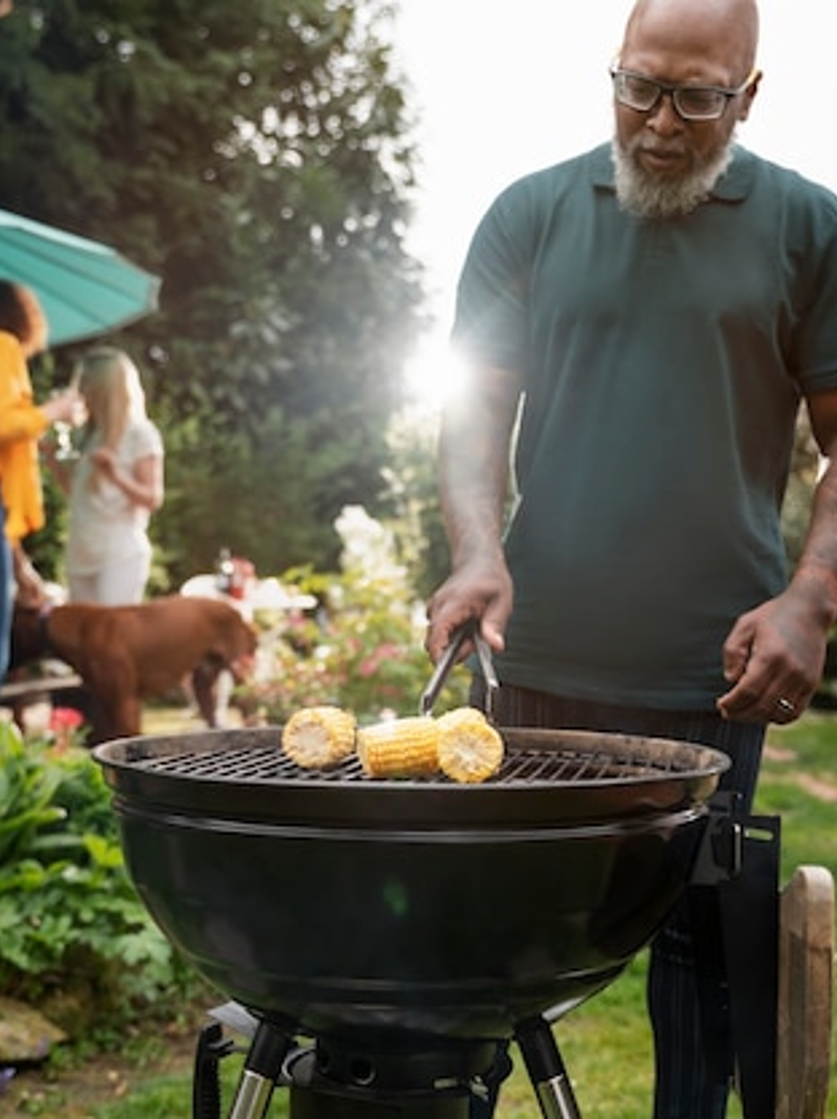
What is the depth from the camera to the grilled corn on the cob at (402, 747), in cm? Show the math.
Edge pixels: (356, 748), (437, 748)
True span parallel to the image plane ~ 9.4 cm
Span in pixels = 437 - 356 = 81 px
Focal length ~ 1630 px
Depth = focal length * true span / span in pixels = 1630 * 9.4 / 81 = 189.2 cm
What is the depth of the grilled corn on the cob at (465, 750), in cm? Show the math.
Edge pixels: (467, 707), (467, 784)
True span parallel to the image plane ~ 8.8 cm
Span in pixels = 784 - 707 = 77 px
Depth = focal length * true span / span in pixels = 1630 * 8.8 / 77 = 186.3 cm
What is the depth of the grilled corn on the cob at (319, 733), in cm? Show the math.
Edge pixels: (281, 737), (357, 737)
True span parallel to the image plane ~ 9.3 cm
Span in pixels = 357 - 281 = 76 px
Depth = focal length * true span / span in pixels = 1630 * 9.3 / 76 = 199.5 cm
